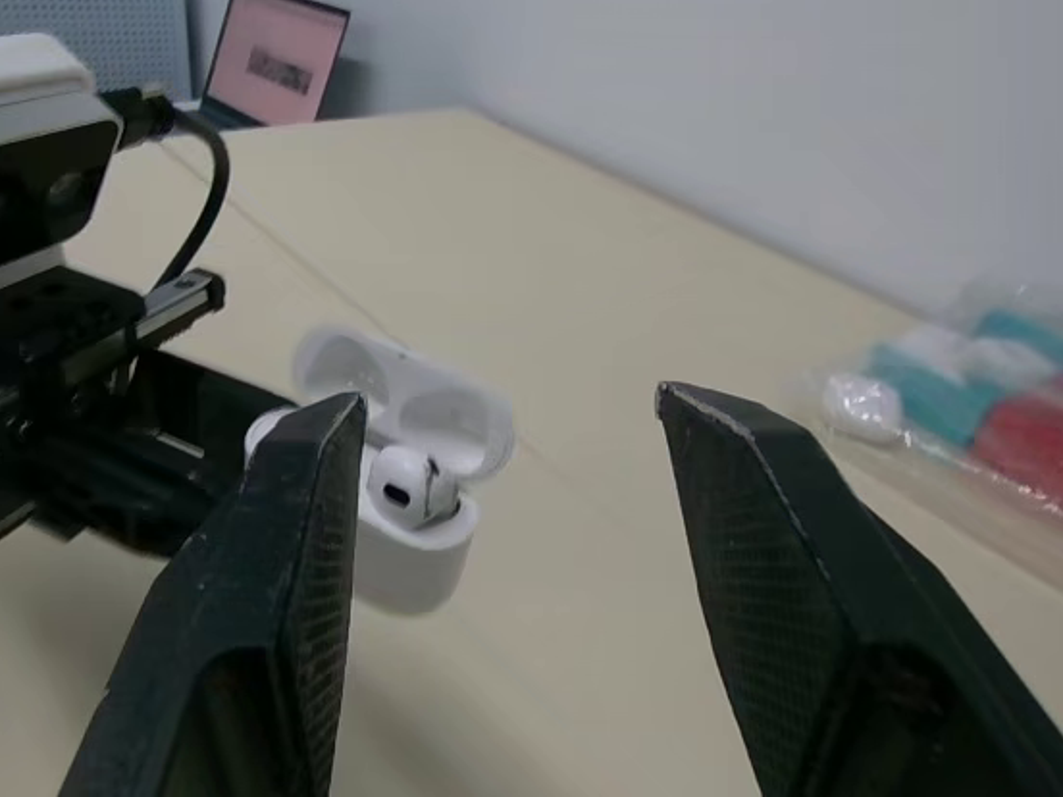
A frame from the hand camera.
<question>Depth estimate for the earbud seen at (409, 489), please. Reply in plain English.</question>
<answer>Looks like 13.8cm.</answer>
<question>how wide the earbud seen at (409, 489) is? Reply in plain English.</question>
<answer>About 1.7cm.</answer>
